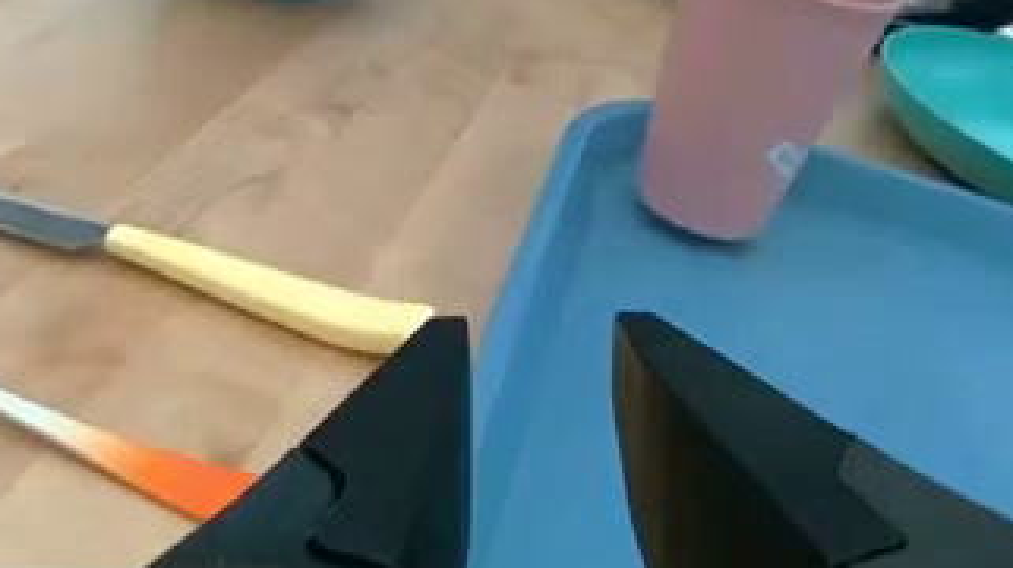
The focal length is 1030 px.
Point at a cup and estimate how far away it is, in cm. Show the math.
Pixel: (746, 93)
Edges: (664, 60), (831, 116)
Apparent span = √((831 - 664)² + (116 - 60)²) = 176 px
Real span ≈ 6.5 cm
Distance = focal length × real span / apparent span = 1030 × 6.5 / 176 = 38.0 cm
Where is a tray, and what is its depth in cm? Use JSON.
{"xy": [998, 414], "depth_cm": 36.9}
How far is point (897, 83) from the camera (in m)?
0.571
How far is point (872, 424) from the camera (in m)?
0.348
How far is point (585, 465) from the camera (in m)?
0.294
